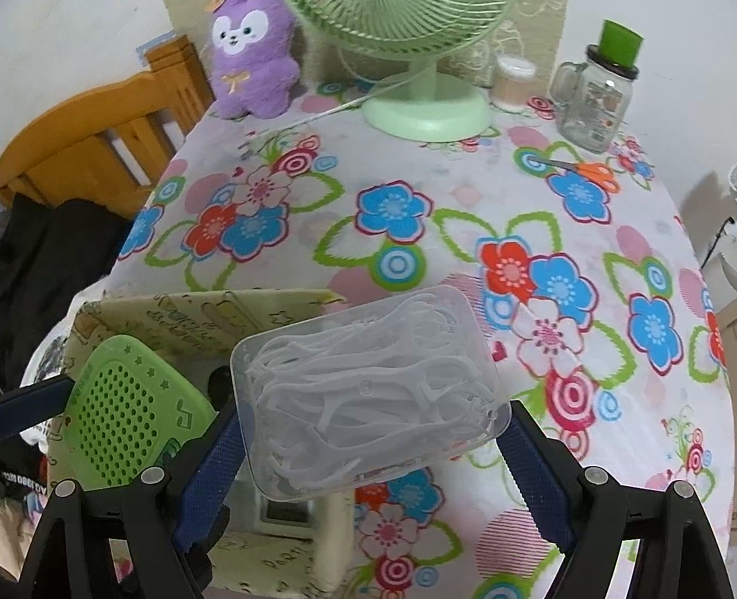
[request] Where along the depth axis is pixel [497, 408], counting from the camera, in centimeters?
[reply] approx. 9.8 cm
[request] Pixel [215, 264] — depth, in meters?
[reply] approx. 0.309 m
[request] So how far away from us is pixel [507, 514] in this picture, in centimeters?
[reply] approx. 19.2 cm
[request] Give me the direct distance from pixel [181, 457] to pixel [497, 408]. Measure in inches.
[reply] approx. 3.7 in
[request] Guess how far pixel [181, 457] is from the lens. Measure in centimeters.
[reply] approx. 7.5 cm
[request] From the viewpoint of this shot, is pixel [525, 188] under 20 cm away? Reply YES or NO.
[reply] NO
